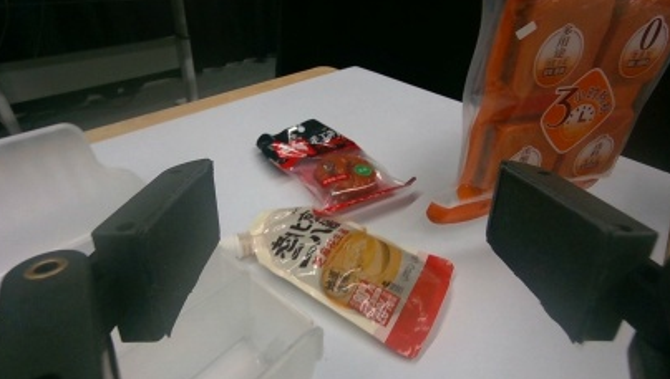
Q: Checking: how far is the surface at (355, 38) from my camera right now? No need to be exact. Tell me briefly.
A: Roughly 146 centimeters from the viewpoint.
Q: what depth is the surface at (218, 151) at
No need to be exact. Answer in a sentence.
A: I'd say 41 centimeters.
Q: How far back from the surface at (647, 305) is the surface at (388, 215) along the optical axis? No need to be exact. Tell me briefly.
A: Something like 27 centimeters.
Q: Please determine whether the surface at (304, 52) is closer to the camera than the surface at (619, 338).
A: no
Q: How far does the surface at (511, 189) lie from the point of view of this shot? No need to be exact. Tell me briefly.
A: Somewhere near 9 centimeters.
